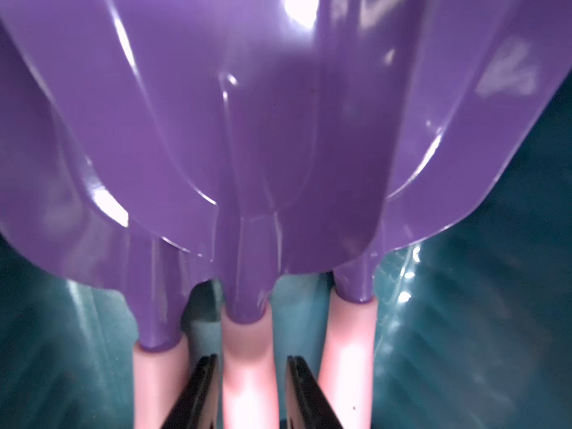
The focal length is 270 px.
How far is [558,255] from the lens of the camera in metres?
0.087

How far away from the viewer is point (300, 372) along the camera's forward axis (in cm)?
8.4

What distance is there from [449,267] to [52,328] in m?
0.147

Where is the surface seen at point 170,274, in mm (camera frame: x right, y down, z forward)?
(-37, 18, 81)

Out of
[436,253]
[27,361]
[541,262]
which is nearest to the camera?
[27,361]

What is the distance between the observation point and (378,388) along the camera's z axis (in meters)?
0.148

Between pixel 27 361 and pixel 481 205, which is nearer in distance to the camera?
pixel 27 361

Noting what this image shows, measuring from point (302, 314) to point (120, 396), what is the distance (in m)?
0.084

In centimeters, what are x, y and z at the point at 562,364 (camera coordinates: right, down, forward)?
(7.8, 4.0, 8.7)

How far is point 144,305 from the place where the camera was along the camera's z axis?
0.080m

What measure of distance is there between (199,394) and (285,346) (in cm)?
5.5

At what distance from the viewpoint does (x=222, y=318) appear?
3.25 inches

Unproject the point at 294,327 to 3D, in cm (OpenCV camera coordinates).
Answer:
(0.3, 4.6, 11.8)

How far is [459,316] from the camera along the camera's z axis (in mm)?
114

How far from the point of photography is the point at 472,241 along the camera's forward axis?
110mm

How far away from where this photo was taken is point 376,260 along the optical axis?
0.095 metres

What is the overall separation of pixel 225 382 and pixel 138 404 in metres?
0.030

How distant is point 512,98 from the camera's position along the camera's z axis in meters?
0.073

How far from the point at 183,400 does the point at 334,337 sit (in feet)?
0.182

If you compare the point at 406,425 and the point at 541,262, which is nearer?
the point at 541,262

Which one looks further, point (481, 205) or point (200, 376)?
point (481, 205)

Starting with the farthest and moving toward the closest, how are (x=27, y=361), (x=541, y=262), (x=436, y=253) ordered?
(x=436, y=253), (x=541, y=262), (x=27, y=361)

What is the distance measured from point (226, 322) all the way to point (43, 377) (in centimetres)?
6.0
